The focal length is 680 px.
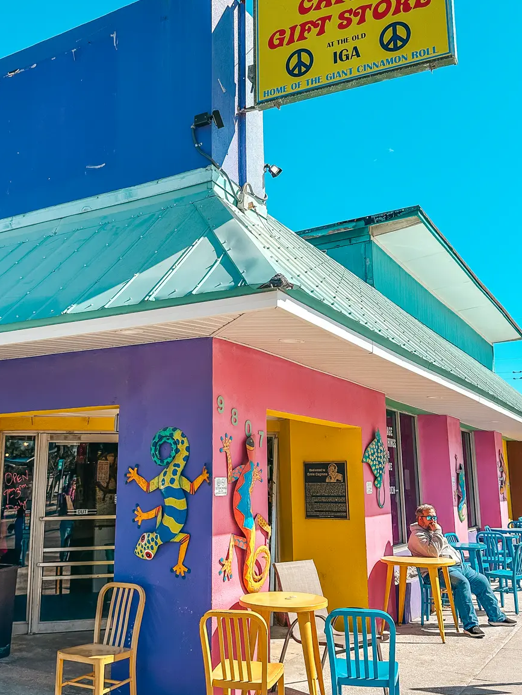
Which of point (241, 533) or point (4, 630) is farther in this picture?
point (4, 630)

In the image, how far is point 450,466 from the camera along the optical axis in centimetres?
1332

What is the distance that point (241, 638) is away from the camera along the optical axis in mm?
4782

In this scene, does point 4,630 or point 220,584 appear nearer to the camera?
point 220,584

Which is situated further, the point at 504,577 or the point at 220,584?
the point at 504,577

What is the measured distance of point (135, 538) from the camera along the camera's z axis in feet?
19.3

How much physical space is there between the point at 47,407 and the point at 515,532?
9562 mm

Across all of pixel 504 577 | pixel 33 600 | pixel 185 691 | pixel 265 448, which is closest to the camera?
pixel 185 691

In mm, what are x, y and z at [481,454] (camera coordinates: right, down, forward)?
(5619, 2733, 17652)

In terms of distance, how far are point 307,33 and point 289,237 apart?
206 cm

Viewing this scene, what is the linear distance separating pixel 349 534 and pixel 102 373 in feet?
14.1

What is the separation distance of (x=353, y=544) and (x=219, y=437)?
12.7 feet

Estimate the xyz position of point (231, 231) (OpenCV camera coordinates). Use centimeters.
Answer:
(-24, -94, 545)

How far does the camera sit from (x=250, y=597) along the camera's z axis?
5.81 meters

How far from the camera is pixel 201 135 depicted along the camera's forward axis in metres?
6.51

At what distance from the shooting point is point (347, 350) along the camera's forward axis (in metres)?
6.47

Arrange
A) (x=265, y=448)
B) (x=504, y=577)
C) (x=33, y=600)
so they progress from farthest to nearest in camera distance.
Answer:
1. (x=504, y=577)
2. (x=33, y=600)
3. (x=265, y=448)

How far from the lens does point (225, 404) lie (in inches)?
233

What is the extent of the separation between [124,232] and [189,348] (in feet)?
4.15

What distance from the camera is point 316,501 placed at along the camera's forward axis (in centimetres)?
919

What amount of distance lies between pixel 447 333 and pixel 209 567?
12.6 m

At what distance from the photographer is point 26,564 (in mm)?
8277

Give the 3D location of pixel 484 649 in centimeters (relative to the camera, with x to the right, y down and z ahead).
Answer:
(256, 346, 796)
